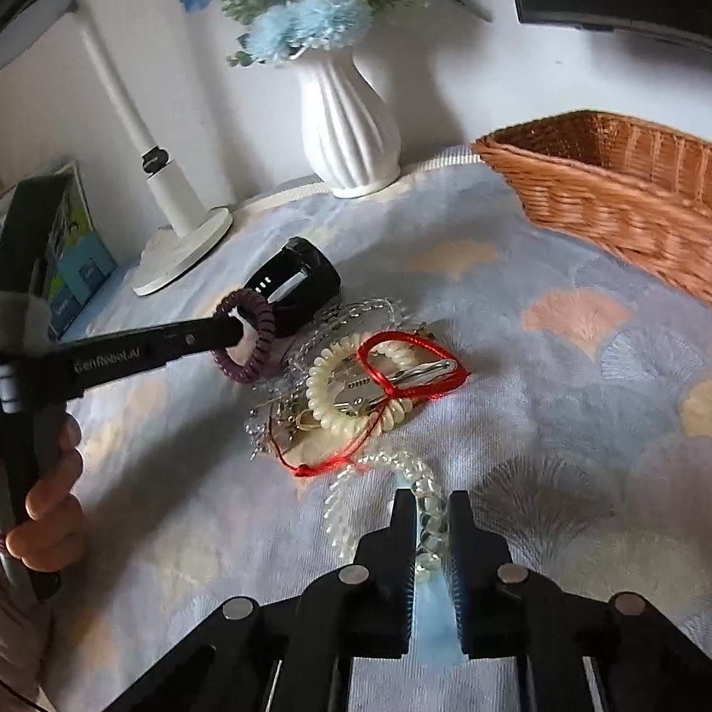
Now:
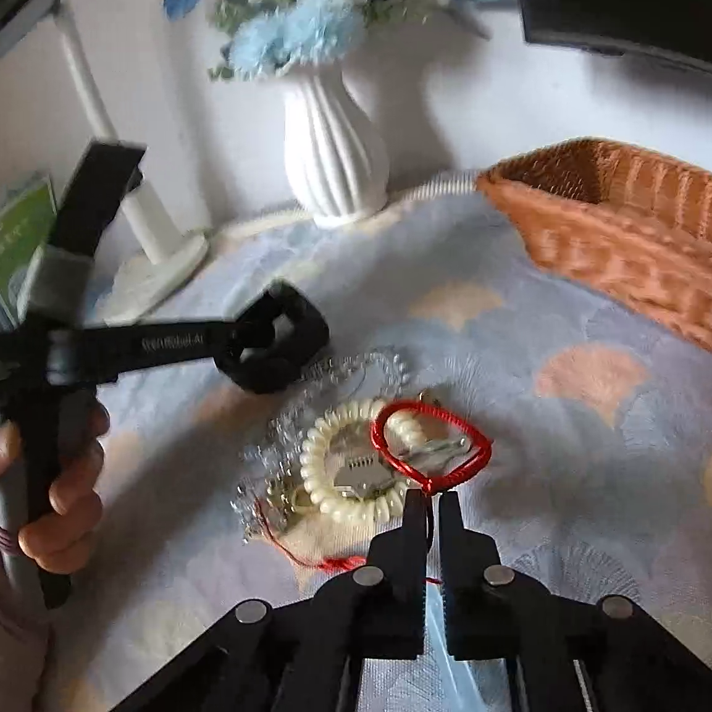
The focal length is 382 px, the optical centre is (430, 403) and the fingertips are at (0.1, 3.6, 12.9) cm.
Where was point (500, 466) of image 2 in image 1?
[483, 389]
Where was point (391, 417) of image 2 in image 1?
[384, 343]
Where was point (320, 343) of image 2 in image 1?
[332, 292]
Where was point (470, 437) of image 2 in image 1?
[457, 362]
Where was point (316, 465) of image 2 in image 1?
[319, 386]
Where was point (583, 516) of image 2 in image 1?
[558, 434]
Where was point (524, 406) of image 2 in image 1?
[510, 339]
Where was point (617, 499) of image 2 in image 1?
[592, 421]
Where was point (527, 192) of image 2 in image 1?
[519, 154]
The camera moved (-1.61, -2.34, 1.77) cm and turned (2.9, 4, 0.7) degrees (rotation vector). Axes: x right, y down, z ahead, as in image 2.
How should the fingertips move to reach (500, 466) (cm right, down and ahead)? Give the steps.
In image 1: (483, 389)
Lens distortion: small
Corrected for the turn = (483, 389) rotated by (-2.9, -4, -0.7) degrees = (456, 408)
Disparity in y = 408 − 466 = -58 px
Pixels from centre = 408 − 403 = 5 px
Depth = (focal length × move down − pixels from centre × move ahead) / disparity = (382 × (-2.34) − 5 × 1.77) / (-58) = (-893.88 − 8.85) / (-58) = -902.73 / (-58) = 15.6 cm
Right of the camera = (x − centre x) × depth / focal length = (500 − 430) × 15.6 / 382 = 2.9 cm
Down from the camera = (y − centre y) × depth / focal length = (466 − 403) × 15.6 / 382 = 2.6 cm
From the fingertips = (right, down, depth) − fingertips = (2.9, 2.6, 15.6) − (0.1, 3.6, 12.9) = (2.8, -1.0, 2.7) cm
If I closed now, would that point be between the fingertips? no
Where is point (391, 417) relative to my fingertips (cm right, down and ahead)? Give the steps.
In image 1: (384, 343)
Lens distortion: small
Corrected for the turn = (384, 343) rotated by (-2.9, -4, -0.7) degrees = (356, 363)
Disparity in y = 363 − 417 = -54 px
Pixels from centre = 363 − 403 = -40 px
Depth = (focal length × move down − pixels from centre × move ahead) / disparity = (382 × (-2.34) − (-40) × 1.77) / (-54) = (-893.88 − (-70.8)) / (-54) = -823.08 / (-54) = 15.2 cm
Right of the camera = (x − centre x) × depth / focal length = (391 − 430) × 15.2 / 382 = -1.6 cm
Down from the camera = (y − centre y) × depth / focal length = (417 − 403) × 15.2 / 382 = 0.6 cm
From the fingertips = (right, down, depth) − fingertips = (-1.6, 0.6, 15.2) − (0.1, 3.6, 12.9) = (-1.7, -3.0, 2.3) cm
If I closed now, would that point be between the fingertips? no
